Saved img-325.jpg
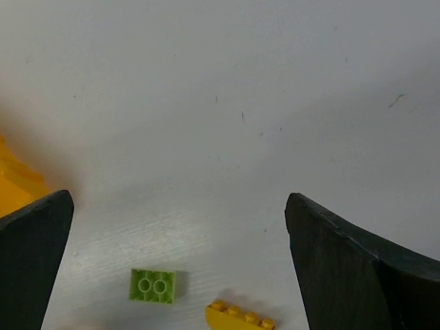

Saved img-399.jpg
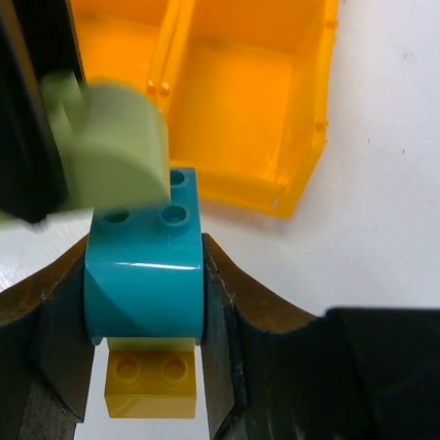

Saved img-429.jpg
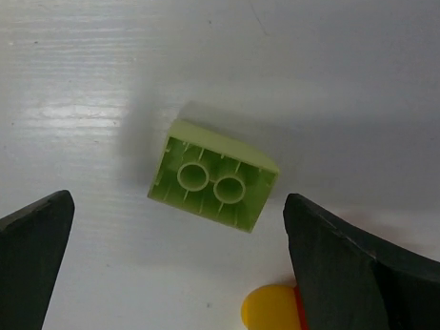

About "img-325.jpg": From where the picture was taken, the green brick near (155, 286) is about 14.5 in away.
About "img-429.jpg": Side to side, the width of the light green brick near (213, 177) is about 1.8 in.
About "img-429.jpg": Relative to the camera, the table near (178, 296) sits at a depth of 8.1 in.
